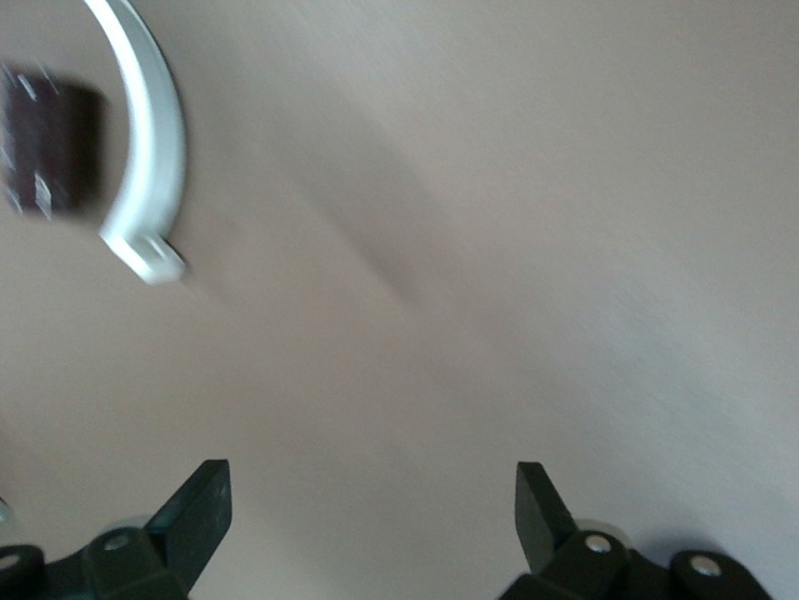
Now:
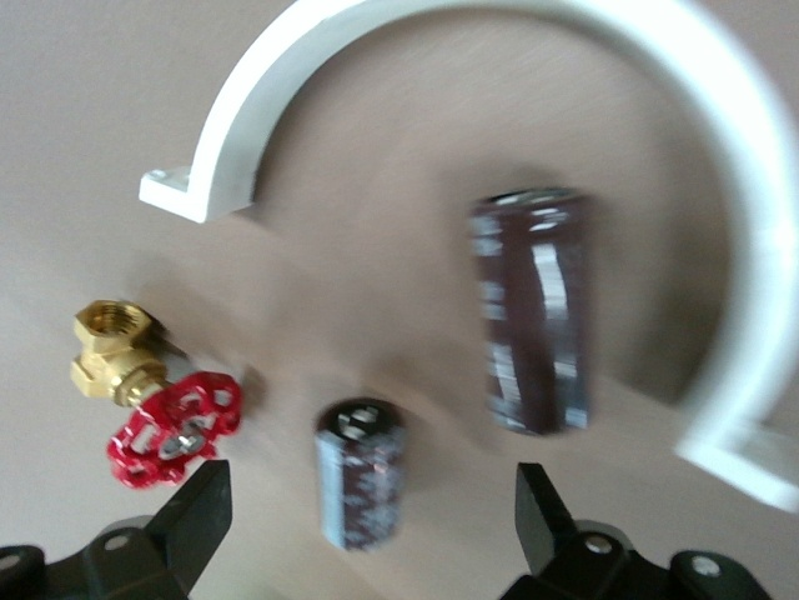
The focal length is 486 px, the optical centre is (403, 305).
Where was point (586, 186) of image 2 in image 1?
[100, 92]
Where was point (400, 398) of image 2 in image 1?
out of view
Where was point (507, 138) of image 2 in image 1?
[58, 46]
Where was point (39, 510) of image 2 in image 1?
out of view
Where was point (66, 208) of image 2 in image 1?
out of view
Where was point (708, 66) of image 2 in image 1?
[117, 34]
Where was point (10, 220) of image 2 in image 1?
out of view
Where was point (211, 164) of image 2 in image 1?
out of view
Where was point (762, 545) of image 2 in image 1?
[184, 339]
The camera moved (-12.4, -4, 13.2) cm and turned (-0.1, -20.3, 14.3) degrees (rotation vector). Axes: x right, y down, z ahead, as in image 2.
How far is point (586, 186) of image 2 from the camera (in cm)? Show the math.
Match in image 1: (100, 92)
Lens distortion: small
Corrected for the turn = (100, 92) rotated by (0.1, 20.3, -14.3) degrees = (266, 172)
Disparity in x = 266 − 586 = -320 px
Pixels from centre = 266 − 403 = -137 px
Depth = (focal length × move right − pixels from centre × move ahead) ÷ disparity = (486 × (-12.4) − (-137) × 13.2) ÷ (-320) = (-6026.4 − (-1808.4)) ÷ (-320) = -4218 ÷ (-320) = 13.2 cm
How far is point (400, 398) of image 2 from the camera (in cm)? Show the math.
Match in image 1: out of view, so can't triangulate
Estimated depth ≈ 17.6 cm
